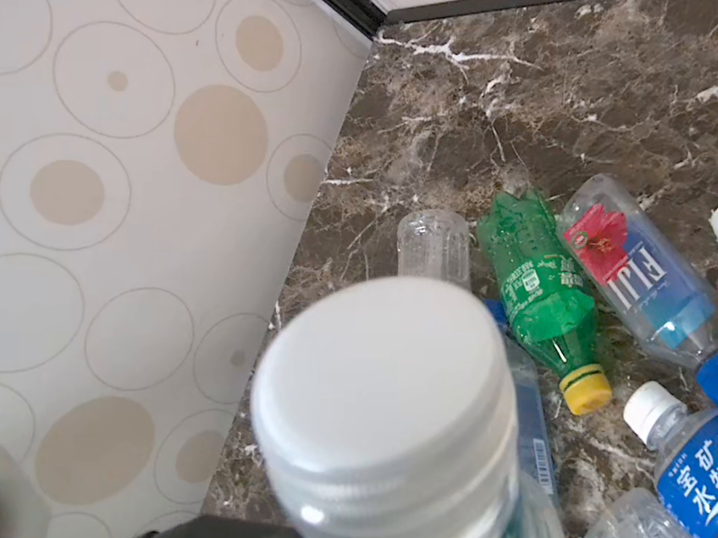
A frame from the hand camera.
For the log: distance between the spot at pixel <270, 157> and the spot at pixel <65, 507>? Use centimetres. 39.9 centimetres.
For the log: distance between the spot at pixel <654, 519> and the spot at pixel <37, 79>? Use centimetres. 61.3 centimetres.
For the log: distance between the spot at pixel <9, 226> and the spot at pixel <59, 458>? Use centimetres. 22.0 centimetres.
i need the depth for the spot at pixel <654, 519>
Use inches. 11.2 inches.
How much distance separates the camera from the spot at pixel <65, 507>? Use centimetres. 67.7 centimetres.
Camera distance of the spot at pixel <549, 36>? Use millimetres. 498 millimetres.
